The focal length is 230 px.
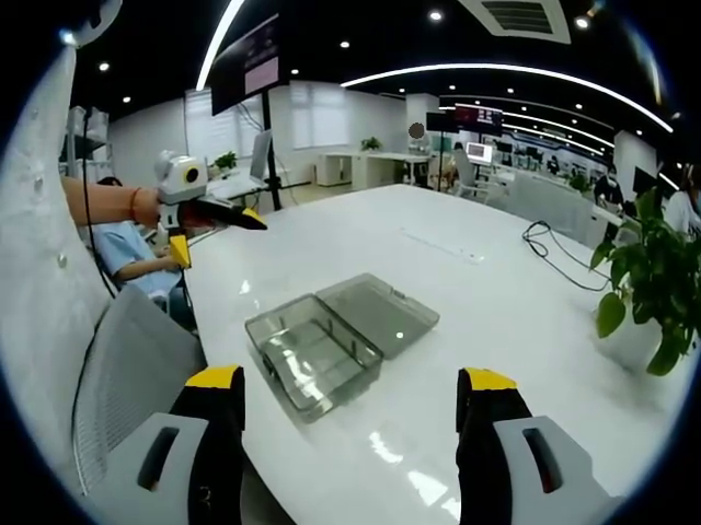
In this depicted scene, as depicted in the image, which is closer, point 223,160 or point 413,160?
point 223,160

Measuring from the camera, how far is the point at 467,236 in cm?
63.6

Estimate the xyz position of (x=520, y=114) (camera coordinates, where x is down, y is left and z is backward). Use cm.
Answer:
(-405.8, -445.8, -381.8)

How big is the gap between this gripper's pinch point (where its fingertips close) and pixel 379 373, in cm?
16.6

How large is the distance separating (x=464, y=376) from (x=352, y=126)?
6.26 metres

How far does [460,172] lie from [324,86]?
4.60 m

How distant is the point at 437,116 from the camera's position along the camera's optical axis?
299.5 centimetres

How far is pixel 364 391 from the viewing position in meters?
0.25

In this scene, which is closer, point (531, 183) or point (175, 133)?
point (531, 183)

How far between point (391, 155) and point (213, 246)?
3.69 meters

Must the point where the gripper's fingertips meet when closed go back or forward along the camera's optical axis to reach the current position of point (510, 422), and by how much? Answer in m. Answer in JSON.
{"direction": "back", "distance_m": 0.054}

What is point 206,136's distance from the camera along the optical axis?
3.55m

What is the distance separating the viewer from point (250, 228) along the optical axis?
1.076ft

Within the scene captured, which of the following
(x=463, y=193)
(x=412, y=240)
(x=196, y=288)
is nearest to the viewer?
(x=196, y=288)

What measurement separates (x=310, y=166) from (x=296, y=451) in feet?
18.25

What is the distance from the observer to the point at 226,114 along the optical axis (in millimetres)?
3586

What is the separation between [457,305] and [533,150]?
7081 millimetres

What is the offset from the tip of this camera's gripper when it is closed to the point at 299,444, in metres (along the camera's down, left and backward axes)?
(0.126, 0.059, -0.064)

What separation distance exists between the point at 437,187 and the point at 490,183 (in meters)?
1.88

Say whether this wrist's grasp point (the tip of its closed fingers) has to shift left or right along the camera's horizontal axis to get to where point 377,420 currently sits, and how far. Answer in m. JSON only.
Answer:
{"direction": "right", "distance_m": 0.025}

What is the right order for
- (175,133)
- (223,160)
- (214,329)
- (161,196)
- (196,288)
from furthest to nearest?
(175,133) → (223,160) → (196,288) → (214,329) → (161,196)

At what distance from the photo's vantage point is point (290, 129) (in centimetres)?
444.2

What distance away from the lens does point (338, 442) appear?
19.4cm

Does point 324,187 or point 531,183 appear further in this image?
point 324,187

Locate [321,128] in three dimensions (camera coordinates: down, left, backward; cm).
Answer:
(-334.8, 71.2, -479.8)

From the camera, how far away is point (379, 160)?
384.7 cm

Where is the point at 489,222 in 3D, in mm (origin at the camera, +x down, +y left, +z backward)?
(-172, -518, -750)
